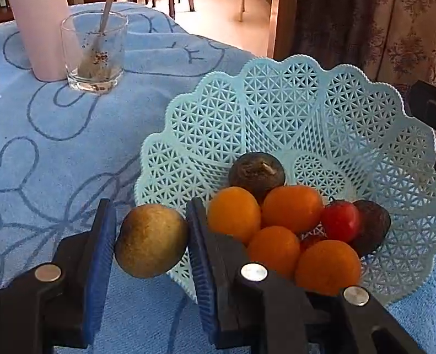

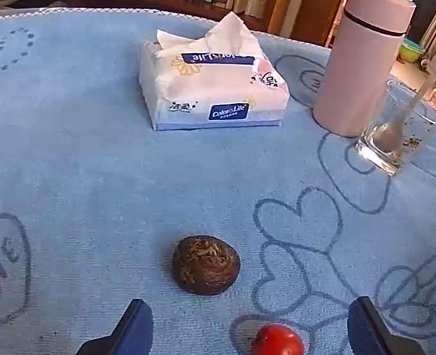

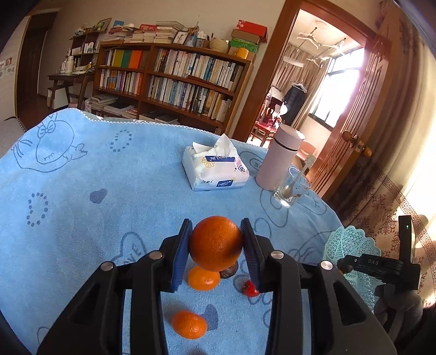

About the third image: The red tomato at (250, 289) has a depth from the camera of 19.0 cm.
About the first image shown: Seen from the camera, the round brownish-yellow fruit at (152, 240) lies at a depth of 11.1 cm.
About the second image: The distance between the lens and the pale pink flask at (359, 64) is 32.6 cm.
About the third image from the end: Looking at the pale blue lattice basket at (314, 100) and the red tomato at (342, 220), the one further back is the pale blue lattice basket.
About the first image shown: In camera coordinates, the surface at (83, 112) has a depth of 31.4 cm.
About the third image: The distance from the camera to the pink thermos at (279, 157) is 35.3 cm.
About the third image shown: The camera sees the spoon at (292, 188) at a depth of 36.5 cm.
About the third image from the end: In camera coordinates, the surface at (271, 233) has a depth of 20.3 cm.
